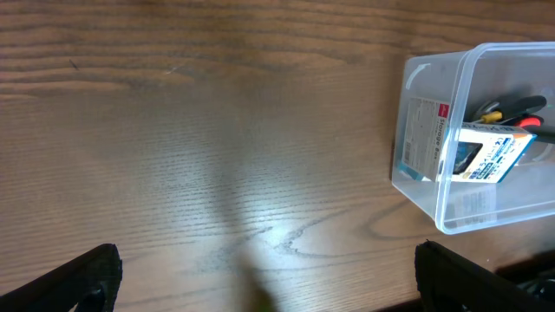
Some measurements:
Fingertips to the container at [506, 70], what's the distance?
~42.1 centimetres
